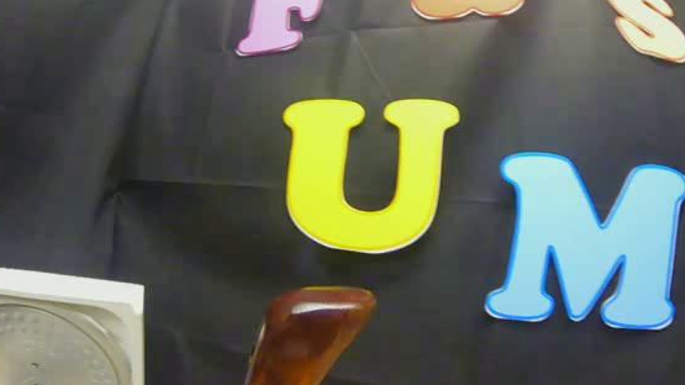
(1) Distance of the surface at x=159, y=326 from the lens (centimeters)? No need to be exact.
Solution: Around 67 centimetres.
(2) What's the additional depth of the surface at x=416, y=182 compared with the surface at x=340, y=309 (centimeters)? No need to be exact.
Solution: Around 54 centimetres, I think.
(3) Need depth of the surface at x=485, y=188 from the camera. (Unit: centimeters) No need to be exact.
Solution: 62 centimetres, roughly.
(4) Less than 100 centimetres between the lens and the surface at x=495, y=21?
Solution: yes
